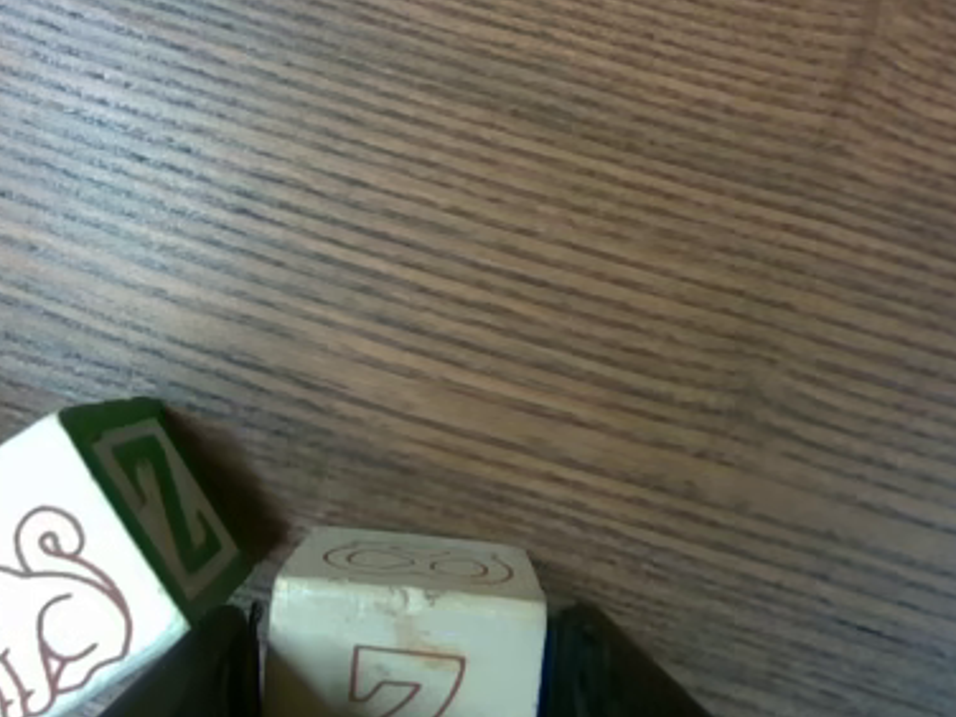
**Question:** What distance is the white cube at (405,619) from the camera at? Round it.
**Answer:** Approximately 0.08 metres.

